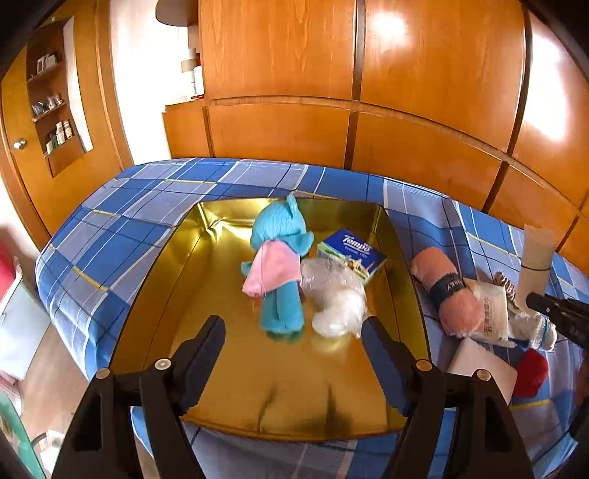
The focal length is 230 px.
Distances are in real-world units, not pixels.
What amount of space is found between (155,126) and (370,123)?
1.415 meters

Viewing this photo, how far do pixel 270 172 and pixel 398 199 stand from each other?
0.271 m

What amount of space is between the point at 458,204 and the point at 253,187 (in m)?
0.431

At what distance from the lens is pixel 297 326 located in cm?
20.2

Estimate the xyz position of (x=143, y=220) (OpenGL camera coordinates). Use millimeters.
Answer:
(-288, 71, -364)

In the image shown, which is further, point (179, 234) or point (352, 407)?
point (179, 234)

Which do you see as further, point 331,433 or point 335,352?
point 335,352

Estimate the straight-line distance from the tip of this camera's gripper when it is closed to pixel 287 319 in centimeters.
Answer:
7.3

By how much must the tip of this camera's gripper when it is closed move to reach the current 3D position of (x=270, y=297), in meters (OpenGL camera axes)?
(-0.022, -0.005, -0.087)

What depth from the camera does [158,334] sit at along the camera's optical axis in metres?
0.212

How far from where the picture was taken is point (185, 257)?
0.287m

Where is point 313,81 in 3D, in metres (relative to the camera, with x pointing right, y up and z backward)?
(0.042, 0.368, -0.369)

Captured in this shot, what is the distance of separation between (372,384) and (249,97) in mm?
586

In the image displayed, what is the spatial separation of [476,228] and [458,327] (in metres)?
0.280

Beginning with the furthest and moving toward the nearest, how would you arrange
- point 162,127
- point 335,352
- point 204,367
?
1. point 162,127
2. point 335,352
3. point 204,367

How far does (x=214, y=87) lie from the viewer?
16.74 inches

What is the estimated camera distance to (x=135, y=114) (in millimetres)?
1058

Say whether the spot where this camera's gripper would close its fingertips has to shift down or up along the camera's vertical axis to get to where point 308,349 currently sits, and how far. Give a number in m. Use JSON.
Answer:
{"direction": "down", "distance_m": 0.055}

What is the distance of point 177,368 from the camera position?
6.7cm

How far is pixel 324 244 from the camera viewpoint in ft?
0.869

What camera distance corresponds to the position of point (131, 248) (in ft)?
1.020

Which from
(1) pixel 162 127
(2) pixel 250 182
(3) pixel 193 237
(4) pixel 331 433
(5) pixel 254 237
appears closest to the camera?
(4) pixel 331 433

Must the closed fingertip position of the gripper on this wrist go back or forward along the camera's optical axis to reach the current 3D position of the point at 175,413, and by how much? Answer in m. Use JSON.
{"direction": "back", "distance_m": 0.083}

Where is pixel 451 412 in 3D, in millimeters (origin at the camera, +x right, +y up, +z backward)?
(162, -159, -146)

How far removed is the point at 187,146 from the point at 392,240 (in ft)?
2.130

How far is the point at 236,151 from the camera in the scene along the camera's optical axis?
21.64 inches

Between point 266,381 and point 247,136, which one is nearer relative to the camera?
point 266,381
